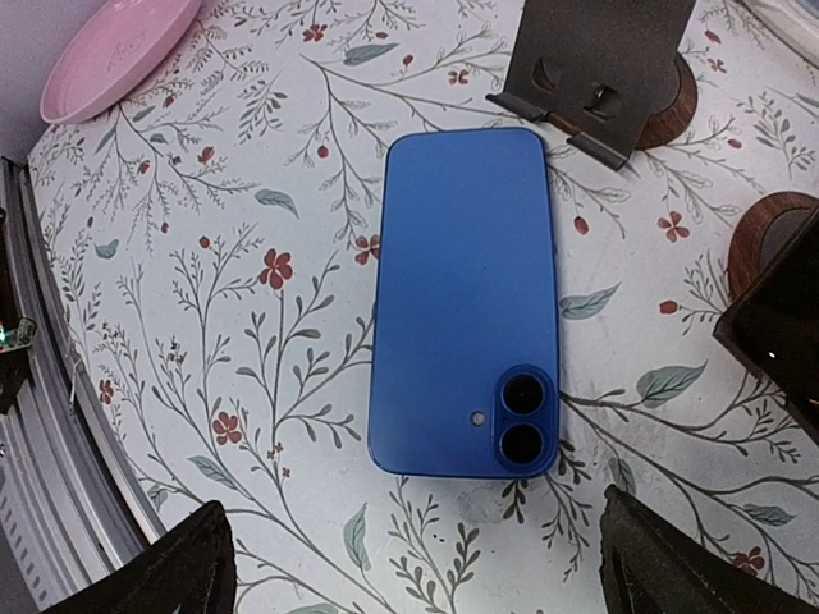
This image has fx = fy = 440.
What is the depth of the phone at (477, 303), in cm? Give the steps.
Actual size ~ 7.0 cm
Edge pixels: (376, 303), (556, 303)
Size in pixels = 556 - 376 = 180 px
Depth = focal length * actual size / size in pixels = 440 * 7.0 / 180 = 17.1 cm
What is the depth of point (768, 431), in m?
0.130
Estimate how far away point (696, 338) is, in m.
0.147
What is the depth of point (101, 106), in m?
0.257
